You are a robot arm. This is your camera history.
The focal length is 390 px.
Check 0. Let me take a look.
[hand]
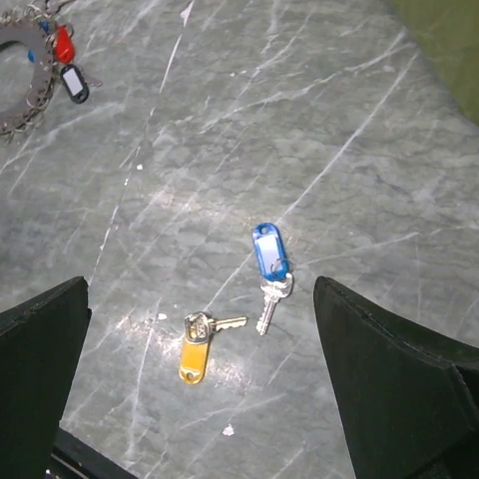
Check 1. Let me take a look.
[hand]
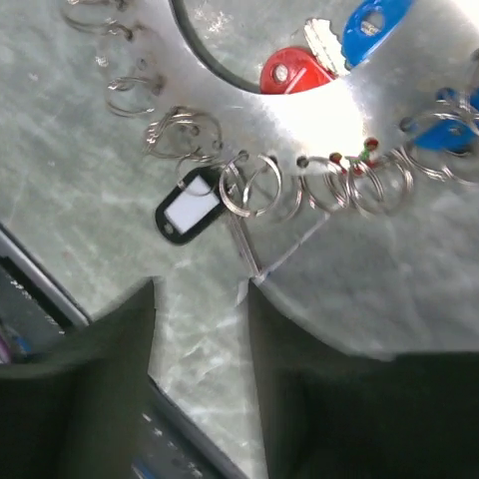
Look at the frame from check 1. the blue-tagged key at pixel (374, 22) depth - 11.3 centimetres
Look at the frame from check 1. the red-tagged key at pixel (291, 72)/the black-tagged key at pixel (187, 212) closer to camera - The red-tagged key
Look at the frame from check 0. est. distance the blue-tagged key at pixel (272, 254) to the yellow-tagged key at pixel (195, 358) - 10.6 centimetres
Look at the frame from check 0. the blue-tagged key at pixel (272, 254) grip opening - 2.4 centimetres
